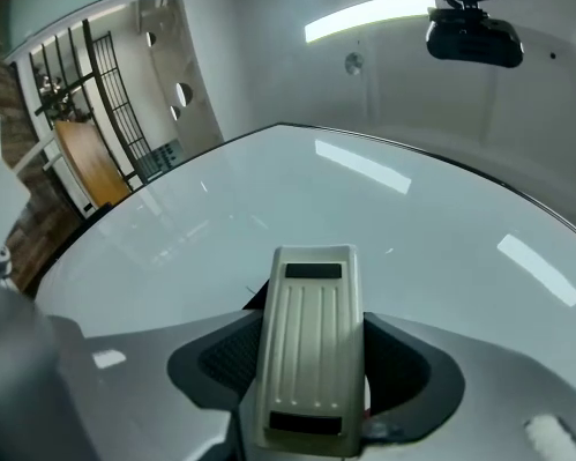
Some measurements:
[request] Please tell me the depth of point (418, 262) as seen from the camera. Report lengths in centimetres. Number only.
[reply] 14.0
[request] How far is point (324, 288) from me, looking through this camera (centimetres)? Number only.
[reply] 9.6
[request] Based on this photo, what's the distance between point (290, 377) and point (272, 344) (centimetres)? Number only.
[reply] 2.0
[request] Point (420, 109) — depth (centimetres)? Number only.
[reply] 106.1
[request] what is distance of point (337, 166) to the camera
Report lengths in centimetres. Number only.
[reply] 30.2
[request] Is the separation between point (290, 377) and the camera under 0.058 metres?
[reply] No
